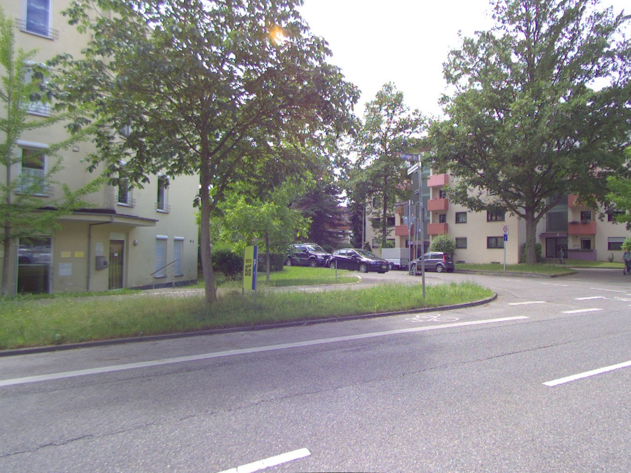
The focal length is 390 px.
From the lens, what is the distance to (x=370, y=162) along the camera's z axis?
112 ft

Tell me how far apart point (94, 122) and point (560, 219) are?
4362cm

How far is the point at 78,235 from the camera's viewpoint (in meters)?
15.9

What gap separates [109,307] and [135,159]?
3016 millimetres

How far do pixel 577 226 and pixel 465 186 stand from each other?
11583mm

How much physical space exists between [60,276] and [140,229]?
14.0ft

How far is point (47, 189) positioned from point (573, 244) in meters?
43.7

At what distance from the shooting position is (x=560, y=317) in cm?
843

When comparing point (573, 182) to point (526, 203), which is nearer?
point (573, 182)

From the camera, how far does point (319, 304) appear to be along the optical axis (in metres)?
9.38

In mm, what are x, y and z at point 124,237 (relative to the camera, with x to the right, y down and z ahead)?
(-8670, 54, 18286)

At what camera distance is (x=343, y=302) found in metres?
9.35

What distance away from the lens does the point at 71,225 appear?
15.8m

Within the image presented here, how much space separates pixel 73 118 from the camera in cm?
760

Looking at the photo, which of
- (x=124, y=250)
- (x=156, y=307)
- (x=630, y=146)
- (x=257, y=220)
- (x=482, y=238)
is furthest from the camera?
(x=482, y=238)

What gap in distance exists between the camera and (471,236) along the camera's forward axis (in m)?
40.8

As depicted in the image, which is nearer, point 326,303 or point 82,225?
point 326,303

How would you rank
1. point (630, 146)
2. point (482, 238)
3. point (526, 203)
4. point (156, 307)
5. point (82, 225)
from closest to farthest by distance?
point (156, 307)
point (82, 225)
point (630, 146)
point (526, 203)
point (482, 238)

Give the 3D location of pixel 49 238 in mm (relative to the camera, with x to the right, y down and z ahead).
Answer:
(-10077, 66, 15486)

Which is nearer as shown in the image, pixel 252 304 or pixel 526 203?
pixel 252 304

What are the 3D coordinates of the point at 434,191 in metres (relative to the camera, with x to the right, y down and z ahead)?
(14.15, -5.16, 45.37)

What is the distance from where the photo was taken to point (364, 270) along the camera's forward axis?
1998 cm

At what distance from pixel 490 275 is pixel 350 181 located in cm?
1637
